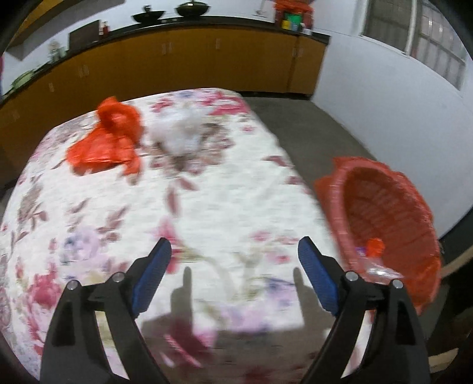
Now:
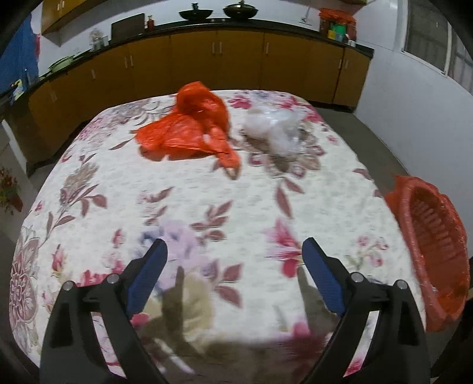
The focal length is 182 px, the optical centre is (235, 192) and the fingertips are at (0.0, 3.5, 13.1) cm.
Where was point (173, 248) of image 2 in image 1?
[84, 250]
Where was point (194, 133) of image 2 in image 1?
[107, 146]
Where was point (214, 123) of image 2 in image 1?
[123, 134]
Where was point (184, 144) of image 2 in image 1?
[98, 157]
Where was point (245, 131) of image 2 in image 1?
[152, 136]
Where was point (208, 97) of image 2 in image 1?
[116, 111]
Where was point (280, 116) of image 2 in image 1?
[178, 116]
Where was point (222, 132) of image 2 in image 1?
[131, 141]
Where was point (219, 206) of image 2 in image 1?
[118, 211]
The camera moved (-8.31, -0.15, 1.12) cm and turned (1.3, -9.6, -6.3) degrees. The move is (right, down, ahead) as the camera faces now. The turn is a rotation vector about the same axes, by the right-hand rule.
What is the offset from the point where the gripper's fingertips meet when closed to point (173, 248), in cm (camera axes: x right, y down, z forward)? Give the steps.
Same point in image 1: (84, 250)
Lens distortion: too large to triangulate
Depth by eye ≈ 14.3 cm
Right of the camera ≈ -5.2 cm
Down from the camera ≈ 4.8 cm
Offset = (right, down, depth) - fingertips = (-5.2, 4.8, 14.3) - (0.0, 3.5, 13.1) = (-5.2, 1.3, 1.2) cm
Is that point where the fingertips would close? no
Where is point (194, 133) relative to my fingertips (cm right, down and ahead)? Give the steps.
Same point in image 1: (107, 146)
Lens distortion: too large to triangulate
Depth by eye ≈ 21.6 cm
Right of the camera ≈ -5.1 cm
Down from the camera ≈ -7.4 cm
Offset = (right, down, depth) - fingertips = (-5.1, -7.4, 21.6) - (0.0, 3.5, 13.1) = (-5.1, -10.9, 8.5) cm
Is that point where the fingertips would close? no
